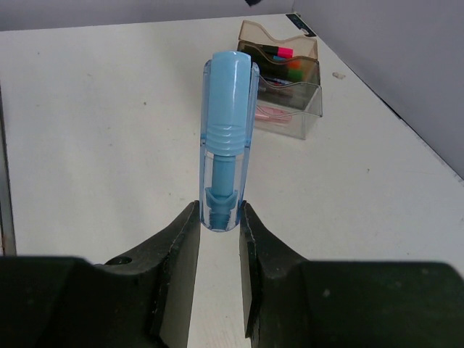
[INFO] fingertips to the blue marker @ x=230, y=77: 66 millimetres.
